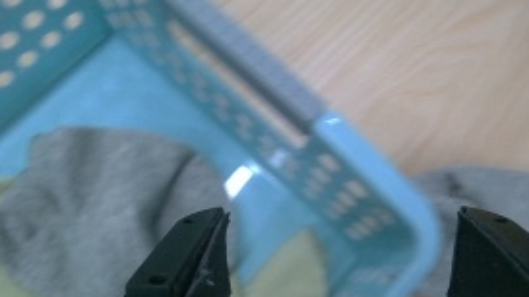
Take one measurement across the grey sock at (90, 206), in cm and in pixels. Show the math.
Real size ≈ 9.7 cm
Edge pixels: (9, 274), (169, 142)
Size in the image = √((169 - 9)² + (274 - 142)²) = 207 px
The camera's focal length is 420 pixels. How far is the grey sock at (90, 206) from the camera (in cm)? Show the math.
Depth = focal length · real size / size in the image = 420 · 9.7 / 207 = 19.7 cm
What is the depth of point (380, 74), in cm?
25.2
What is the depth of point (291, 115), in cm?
15.9
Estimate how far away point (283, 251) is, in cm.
21.2
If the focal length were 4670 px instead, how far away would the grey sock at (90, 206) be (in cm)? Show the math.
Depth = focal length · real size / size in the image = 4670 · 9.7 / 207 = 218.8 cm
